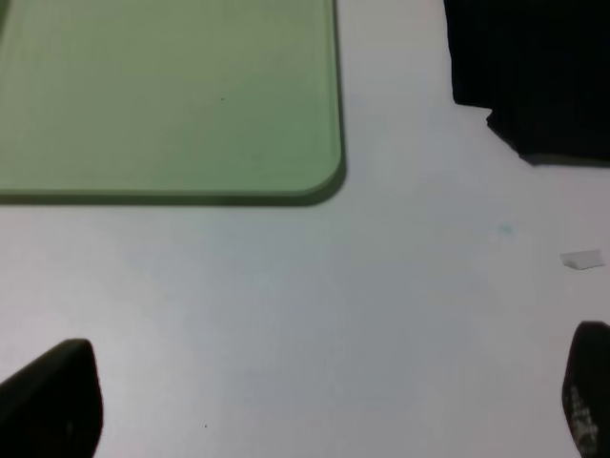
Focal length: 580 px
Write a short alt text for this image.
A green tray-like item and a black item on a pale surface, viewed between two dark gripper tips.
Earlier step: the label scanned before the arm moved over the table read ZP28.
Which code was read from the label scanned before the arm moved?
ZP28
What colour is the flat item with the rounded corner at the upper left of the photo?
Light green
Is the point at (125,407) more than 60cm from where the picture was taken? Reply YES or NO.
NO
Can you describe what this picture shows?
A pale tabletop is seen from above with a green tray-like item at the upper left, a black item at the upper right, a small grey scrap near the right edge, and dark gripper tips in the bottom corners.
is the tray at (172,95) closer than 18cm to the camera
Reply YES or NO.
NO
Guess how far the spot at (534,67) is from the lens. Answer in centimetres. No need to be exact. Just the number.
47
